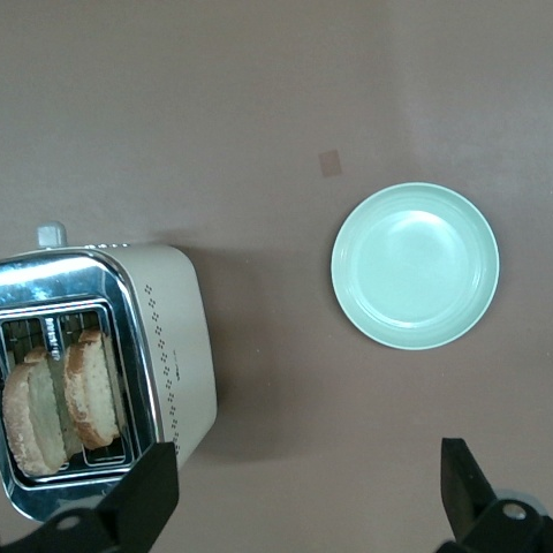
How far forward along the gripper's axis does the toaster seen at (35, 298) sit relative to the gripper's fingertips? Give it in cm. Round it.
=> 22 cm from the fingertips.
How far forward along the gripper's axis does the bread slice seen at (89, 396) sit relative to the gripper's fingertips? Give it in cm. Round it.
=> 19 cm from the fingertips.
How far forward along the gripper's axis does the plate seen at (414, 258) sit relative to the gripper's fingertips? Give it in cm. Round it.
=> 39 cm from the fingertips.
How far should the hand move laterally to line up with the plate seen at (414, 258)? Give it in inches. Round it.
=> Probably 4 in right.
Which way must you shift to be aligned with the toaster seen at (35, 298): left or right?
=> The answer is left.
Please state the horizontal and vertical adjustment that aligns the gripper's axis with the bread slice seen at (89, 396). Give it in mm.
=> Go 192 mm left and 48 mm down.
